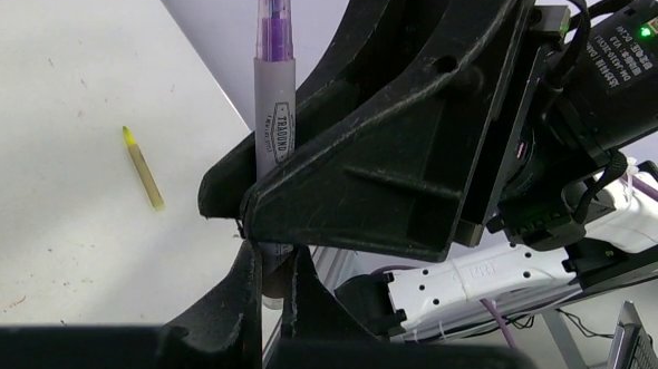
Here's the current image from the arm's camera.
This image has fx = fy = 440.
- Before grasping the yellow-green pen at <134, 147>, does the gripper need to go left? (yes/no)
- Yes.
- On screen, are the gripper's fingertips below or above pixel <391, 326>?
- Above.
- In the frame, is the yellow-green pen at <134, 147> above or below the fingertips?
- Above.
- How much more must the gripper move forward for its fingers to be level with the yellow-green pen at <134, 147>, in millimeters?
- Roughly 279 mm.
